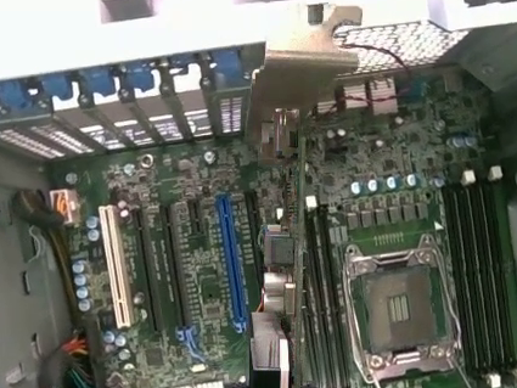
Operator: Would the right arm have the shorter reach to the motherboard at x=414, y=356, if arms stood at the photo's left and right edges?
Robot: yes
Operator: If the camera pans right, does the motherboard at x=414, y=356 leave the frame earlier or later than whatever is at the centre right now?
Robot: later
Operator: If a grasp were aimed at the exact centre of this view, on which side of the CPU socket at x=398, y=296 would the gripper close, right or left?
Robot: left
